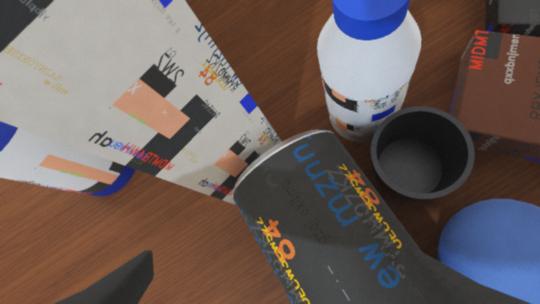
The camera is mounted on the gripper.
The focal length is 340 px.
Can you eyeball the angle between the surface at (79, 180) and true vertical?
roughly 0°
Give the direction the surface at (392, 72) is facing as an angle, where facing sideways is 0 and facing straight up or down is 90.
roughly 25°
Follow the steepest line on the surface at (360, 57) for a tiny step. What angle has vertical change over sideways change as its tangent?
roughly 65°
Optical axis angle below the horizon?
roughly 69°
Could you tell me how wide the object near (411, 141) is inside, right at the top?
roughly 47 mm
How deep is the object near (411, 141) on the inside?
roughly 42 mm
